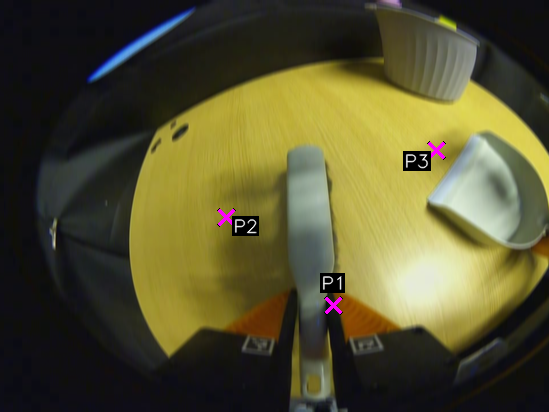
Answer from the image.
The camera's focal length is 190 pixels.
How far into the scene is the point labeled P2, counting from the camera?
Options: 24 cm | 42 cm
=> 24 cm
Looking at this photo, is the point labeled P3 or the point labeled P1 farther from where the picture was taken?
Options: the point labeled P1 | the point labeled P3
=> the point labeled P3
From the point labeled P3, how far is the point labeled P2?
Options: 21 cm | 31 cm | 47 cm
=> 31 cm
